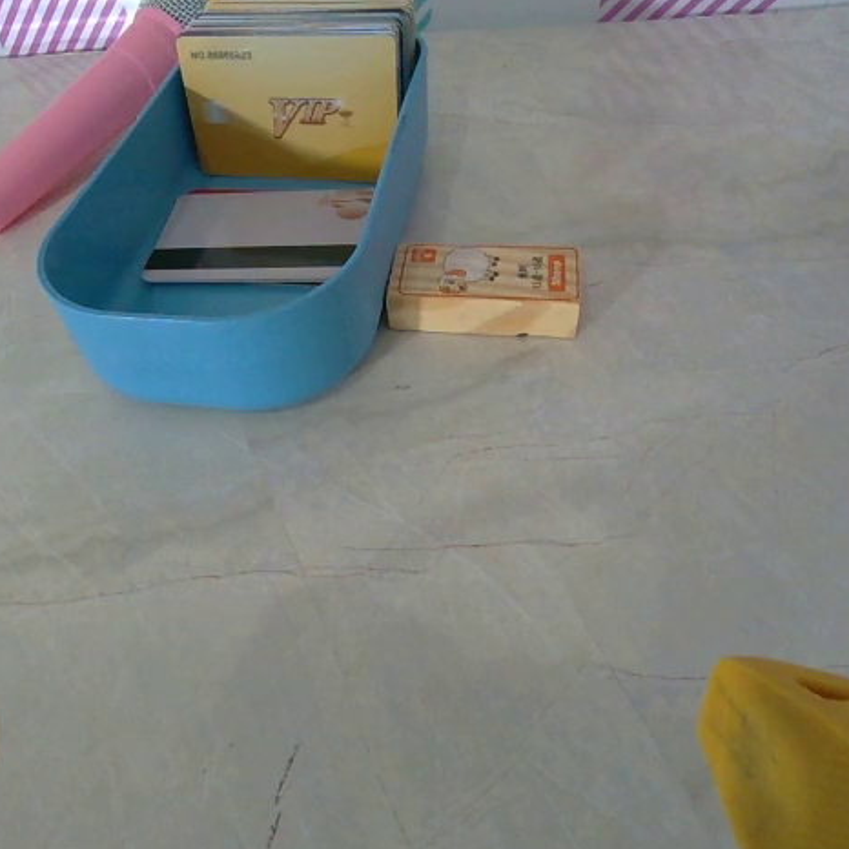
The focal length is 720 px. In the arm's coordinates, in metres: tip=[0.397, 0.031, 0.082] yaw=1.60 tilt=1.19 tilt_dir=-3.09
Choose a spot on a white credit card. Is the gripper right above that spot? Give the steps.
White credit card: pixel (225, 235)
Where the gripper would land: (366, 837)
Error right in the image ≈ -0.047 m
Error up in the image ≈ 0.205 m
Image right, in the arm's axes = (cos(yaw), sin(yaw)) = (cos(1.60), sin(1.60)) = (-0.029, 1.000)
Image up, in the arm's axes = (-sin(yaw), cos(yaw)) = (-1.000, -0.029)
Move = error right × image right + error up × image up = -0.047 × (-0.029, 1.000) + 0.205 × (-1.000, -0.029) = (-0.204, -0.053) m
Goal = tip + move = (0.397, 0.031) + (-0.204, -0.053) = (0.193, -0.022) m
Length of the move = √((-0.204)² + (-0.053)²) = 0.211 m
Lined up (within 0.02 m)? 0.211 ≥ 0.02, so no
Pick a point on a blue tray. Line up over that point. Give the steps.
Blue tray: pixel (208, 345)
Where the gripper would land: (366, 837)
Error right in the image ≈ -0.038 m
Error up in the image ≈ 0.112 m
Image right, in the arm's axes = (cos(yaw), sin(yaw)) = (cos(1.60), sin(1.60)) = (-0.029, 1.000)
Image up, in the arm's axes = (-sin(yaw), cos(yaw)) = (-1.000, -0.029)
Move = error right × image right + error up × image up = -0.038 × (-0.029, 1.000) + 0.112 × (-1.000, -0.029) = (-0.111, -0.041) m
Goal = tip + move = (0.397, 0.031) + (-0.111, -0.041) = (0.286, -0.010) m
Length of the move = √((-0.111)² + (-0.041)²) = 0.118 m
Already lined up (within 0.02 m)? 0.118 ≥ 0.02, so no
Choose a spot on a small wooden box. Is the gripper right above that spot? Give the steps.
Small wooden box: pixel (460, 290)
Where the gripper would land: (366, 837)
Error right in the image ≈ 0.035 m
Error up in the image ≈ 0.151 m
Image right, in the arm's axes = (cos(yaw), sin(yaw)) = (cos(1.60), sin(1.60)) = (-0.029, 1.000)
Image up, in the arm's axes = (-sin(yaw), cos(yaw)) = (-1.000, -0.029)
Move = error right × image right + error up × image up = 0.035 × (-0.029, 1.000) + 0.151 × (-1.000, -0.029) = (-0.152, 0.031) m
Goal = tip + move = (0.397, 0.031) + (-0.152, 0.031) = (0.245, 0.062) m
Length of the move = √((-0.152)² + 0.031²) = 0.155 m
Lined up (within 0.02 m)? 0.155 ≥ 0.02, so no
